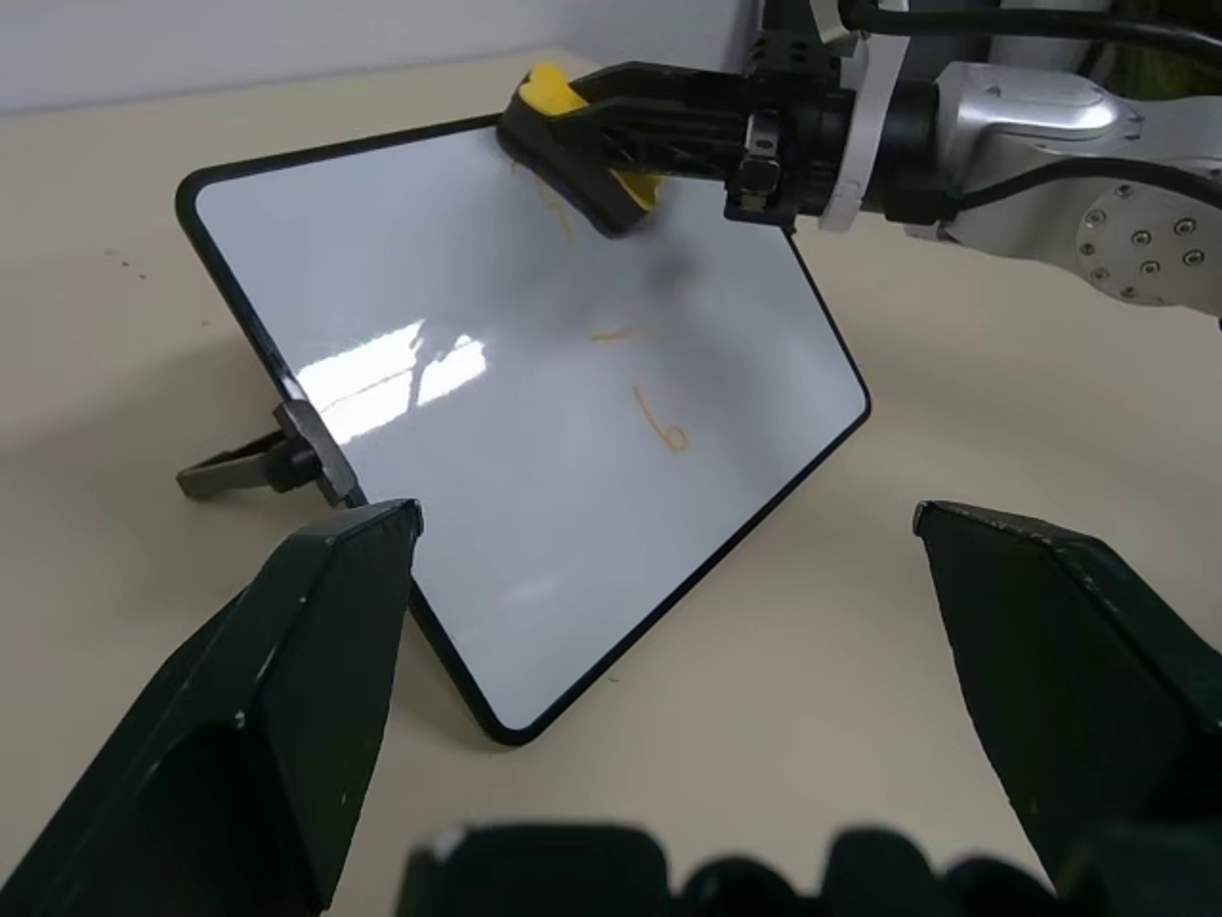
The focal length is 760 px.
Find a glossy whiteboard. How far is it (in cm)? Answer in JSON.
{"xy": [592, 405], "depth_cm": 28.6}
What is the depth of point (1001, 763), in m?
0.083
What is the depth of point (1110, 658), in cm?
6.7
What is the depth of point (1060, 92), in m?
0.247
